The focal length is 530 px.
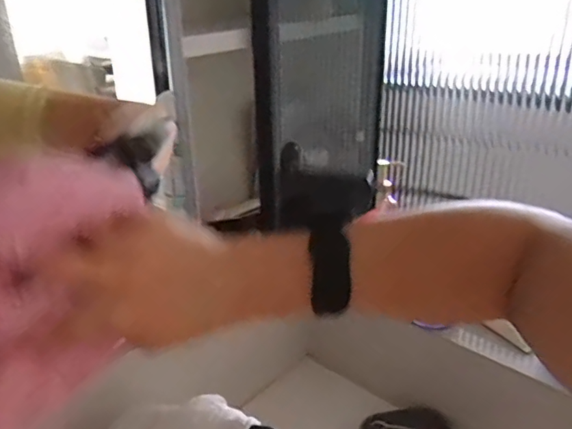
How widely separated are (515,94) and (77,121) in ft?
5.65

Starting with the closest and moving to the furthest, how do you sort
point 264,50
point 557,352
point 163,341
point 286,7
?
point 557,352 < point 163,341 < point 264,50 < point 286,7

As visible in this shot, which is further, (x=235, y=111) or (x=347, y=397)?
(x=347, y=397)

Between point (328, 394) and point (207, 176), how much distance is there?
14.73 inches

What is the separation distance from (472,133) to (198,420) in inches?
60.49

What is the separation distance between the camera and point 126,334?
1.092 ft

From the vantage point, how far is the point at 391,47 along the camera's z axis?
1278 millimetres

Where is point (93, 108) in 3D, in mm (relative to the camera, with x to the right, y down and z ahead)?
(-230, -127, 643)

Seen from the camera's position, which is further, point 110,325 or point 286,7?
point 286,7

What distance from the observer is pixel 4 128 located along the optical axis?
2.040ft

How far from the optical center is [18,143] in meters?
0.63

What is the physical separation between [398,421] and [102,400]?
0.41 metres

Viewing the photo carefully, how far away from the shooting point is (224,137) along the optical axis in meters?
0.73

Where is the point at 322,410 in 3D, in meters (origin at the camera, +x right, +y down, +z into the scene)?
(0.055, 0.291, 0.780)

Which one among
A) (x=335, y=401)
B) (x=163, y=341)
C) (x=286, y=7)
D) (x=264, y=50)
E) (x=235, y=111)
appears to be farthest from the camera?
(x=335, y=401)

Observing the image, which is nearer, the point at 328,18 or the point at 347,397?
the point at 328,18

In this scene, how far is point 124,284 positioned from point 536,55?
2585 mm

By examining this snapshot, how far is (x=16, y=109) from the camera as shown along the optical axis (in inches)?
24.43

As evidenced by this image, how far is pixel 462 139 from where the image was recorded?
1698 mm

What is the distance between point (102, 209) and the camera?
34.1cm

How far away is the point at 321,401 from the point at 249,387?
11.0 centimetres

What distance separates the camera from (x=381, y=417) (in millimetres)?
718

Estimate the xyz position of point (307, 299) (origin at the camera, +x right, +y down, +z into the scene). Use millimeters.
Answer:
(14, 56, 347)
